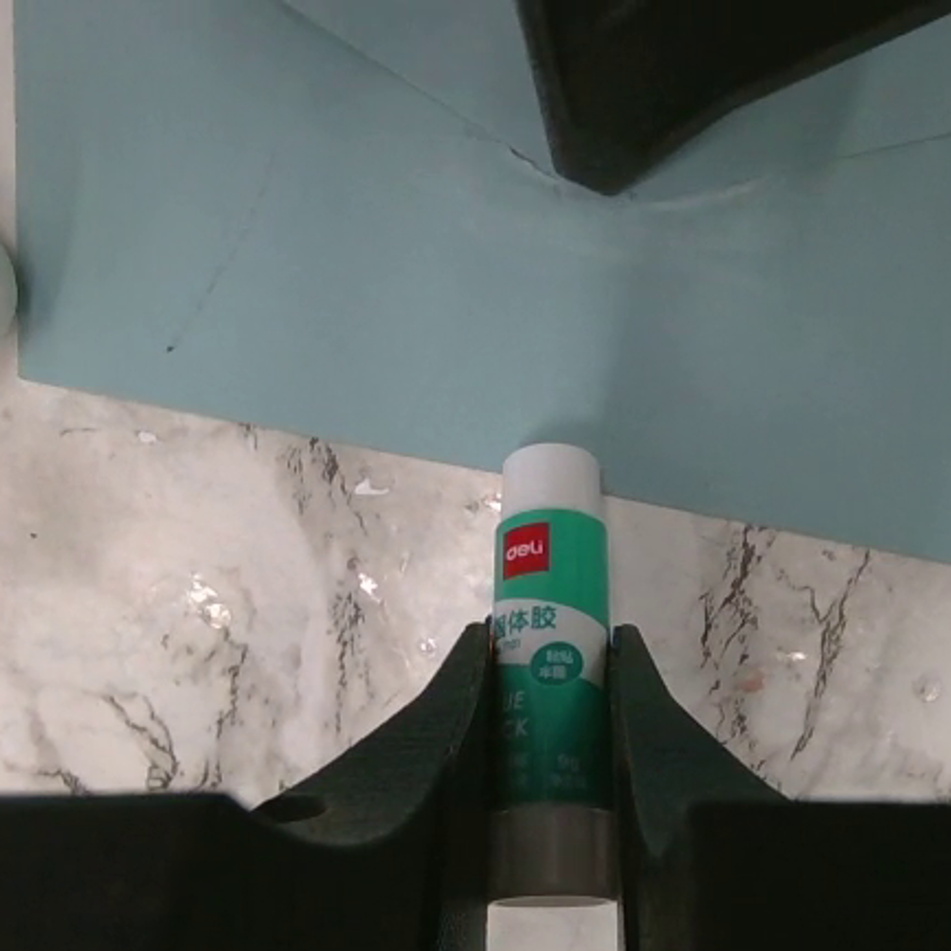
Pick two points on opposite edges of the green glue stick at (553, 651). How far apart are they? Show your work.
Physical size ≈ 7.4 cm
Edge pixels: (553, 444), (553, 903)
Size in pixels = 903 - 444 = 459 px
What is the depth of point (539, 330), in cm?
15.7
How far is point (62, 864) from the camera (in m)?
0.033
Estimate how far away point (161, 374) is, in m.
0.166
